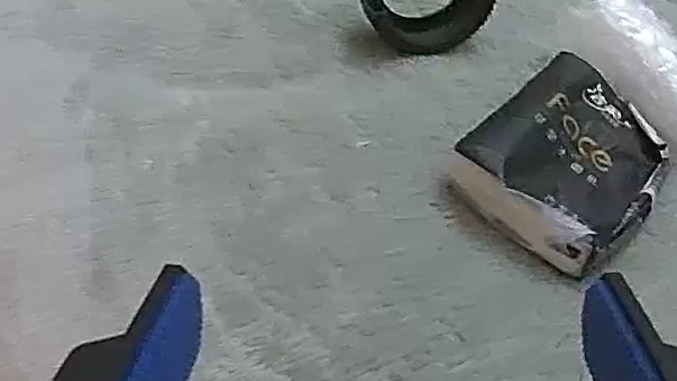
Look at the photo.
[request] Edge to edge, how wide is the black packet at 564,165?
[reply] 5.7 centimetres
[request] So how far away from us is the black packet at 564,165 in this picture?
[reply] 20.8 centimetres
